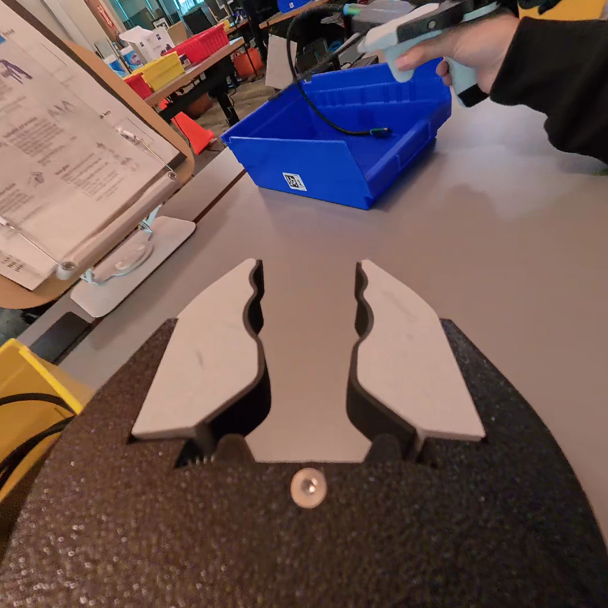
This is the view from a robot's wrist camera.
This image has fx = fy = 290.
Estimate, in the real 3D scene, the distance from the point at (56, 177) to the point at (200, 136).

~3.296 meters

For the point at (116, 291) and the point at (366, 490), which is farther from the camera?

The point at (116, 291) is farther.

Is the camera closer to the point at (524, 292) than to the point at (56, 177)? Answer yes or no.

yes

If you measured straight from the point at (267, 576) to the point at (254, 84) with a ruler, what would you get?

It's about 5.535 meters.

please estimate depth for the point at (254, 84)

Looks like 4.308 meters.

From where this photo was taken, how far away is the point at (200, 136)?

Somewhere near 3.094 meters.

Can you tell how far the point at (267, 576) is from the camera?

0.043 meters from the camera.

